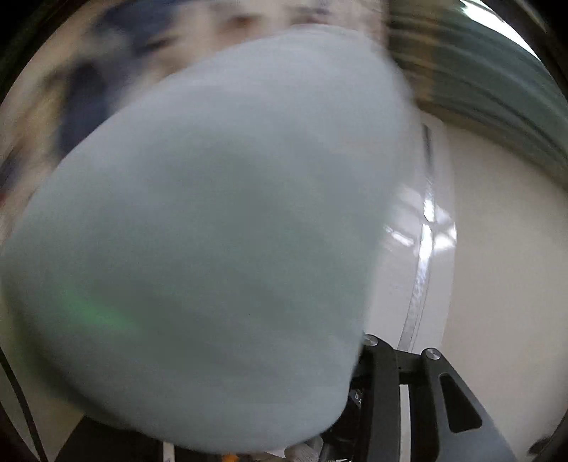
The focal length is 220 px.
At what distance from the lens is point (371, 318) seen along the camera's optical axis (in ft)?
1.799

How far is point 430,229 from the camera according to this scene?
660mm

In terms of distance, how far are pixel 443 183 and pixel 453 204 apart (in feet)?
0.357

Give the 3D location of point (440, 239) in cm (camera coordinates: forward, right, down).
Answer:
(64.0, 56.8, -0.2)

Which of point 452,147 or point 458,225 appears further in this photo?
point 452,147

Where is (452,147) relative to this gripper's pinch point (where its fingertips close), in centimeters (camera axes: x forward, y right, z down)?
(78.6, 101.0, -59.3)

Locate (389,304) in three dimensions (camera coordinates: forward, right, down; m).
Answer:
(0.561, 0.306, 0.190)

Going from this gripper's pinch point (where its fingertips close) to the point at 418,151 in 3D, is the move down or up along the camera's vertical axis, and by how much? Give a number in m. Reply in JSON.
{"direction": "up", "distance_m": 0.457}

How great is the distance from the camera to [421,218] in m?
0.679

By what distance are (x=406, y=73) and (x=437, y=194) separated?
3.013 feet

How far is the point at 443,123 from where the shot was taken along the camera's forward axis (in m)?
1.026

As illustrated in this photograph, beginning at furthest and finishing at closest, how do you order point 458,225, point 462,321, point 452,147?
point 452,147 → point 458,225 → point 462,321

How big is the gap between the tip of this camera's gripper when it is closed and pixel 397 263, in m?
0.600

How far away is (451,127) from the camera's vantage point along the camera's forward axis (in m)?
1.014

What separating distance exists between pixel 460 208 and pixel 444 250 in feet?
0.996

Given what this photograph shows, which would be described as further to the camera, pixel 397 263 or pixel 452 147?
pixel 452 147

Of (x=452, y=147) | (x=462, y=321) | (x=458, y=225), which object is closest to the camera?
(x=462, y=321)

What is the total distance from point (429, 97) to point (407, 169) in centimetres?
79.1

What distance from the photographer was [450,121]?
102.0 cm

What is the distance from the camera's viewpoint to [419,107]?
1057 mm

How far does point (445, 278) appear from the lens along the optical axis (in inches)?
22.86

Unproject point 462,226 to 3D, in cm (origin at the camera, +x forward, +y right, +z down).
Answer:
(69.5, 76.7, -5.9)

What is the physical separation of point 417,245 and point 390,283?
0.180 metres

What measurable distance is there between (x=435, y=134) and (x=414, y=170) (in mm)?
452

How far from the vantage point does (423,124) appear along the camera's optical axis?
3.095ft
